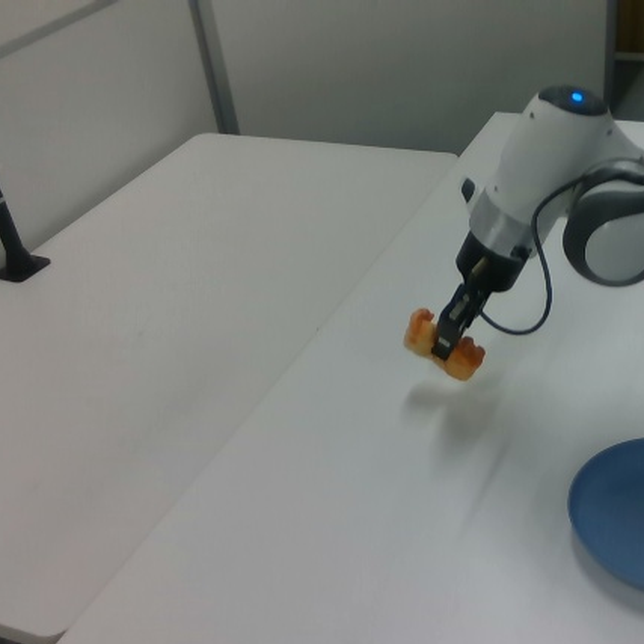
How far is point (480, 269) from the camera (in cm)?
102.7
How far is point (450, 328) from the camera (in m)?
1.061
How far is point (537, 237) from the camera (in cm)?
99.5
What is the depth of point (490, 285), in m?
1.038
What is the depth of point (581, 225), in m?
0.893
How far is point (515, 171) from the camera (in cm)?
95.1
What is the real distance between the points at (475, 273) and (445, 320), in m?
0.064
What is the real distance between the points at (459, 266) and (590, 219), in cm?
20.5
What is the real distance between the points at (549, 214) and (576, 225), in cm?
8.8
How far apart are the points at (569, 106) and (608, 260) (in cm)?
16.1
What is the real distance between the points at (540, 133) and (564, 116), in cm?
2.9
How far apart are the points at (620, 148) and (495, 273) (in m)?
0.192
